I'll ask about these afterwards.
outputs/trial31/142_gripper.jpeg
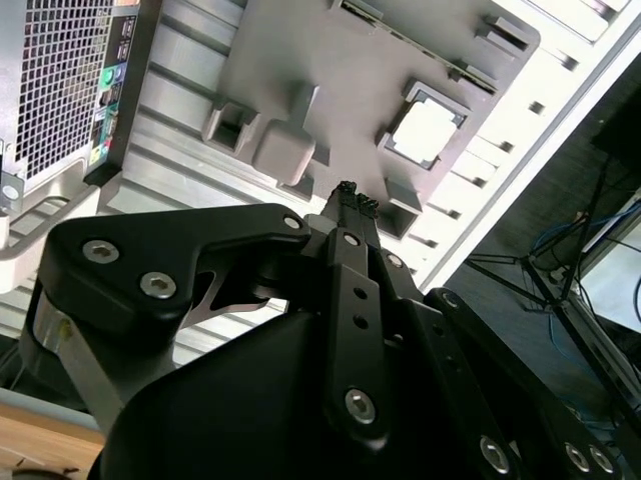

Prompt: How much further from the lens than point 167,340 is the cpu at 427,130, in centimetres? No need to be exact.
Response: Approximately 26 centimeters.

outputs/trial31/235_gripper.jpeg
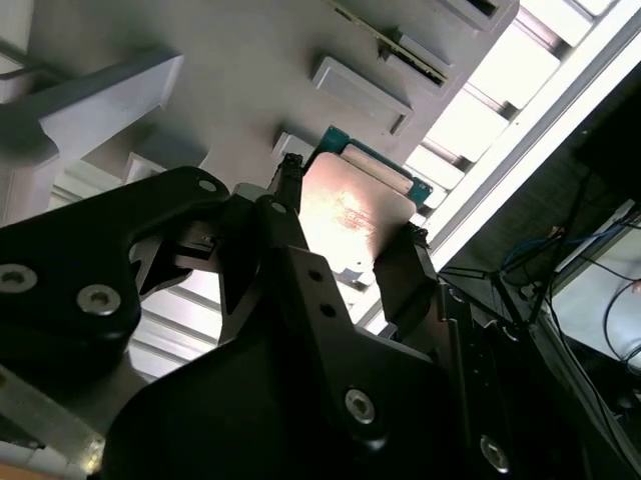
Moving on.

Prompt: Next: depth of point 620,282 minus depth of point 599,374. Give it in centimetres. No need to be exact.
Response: Approximately -35 centimeters.

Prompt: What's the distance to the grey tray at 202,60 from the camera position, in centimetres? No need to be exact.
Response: Approximately 22 centimeters.

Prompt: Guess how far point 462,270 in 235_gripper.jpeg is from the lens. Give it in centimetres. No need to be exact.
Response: Approximately 119 centimeters.

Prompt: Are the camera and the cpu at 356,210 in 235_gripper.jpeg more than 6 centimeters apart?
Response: Yes.

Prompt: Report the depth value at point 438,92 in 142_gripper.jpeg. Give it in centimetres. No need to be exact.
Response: Approximately 32 centimeters.

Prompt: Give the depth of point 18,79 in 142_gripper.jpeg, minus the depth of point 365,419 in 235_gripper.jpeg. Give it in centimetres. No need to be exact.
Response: 14 centimeters.

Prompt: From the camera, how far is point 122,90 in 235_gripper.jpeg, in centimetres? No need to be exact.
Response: Approximately 16 centimeters.

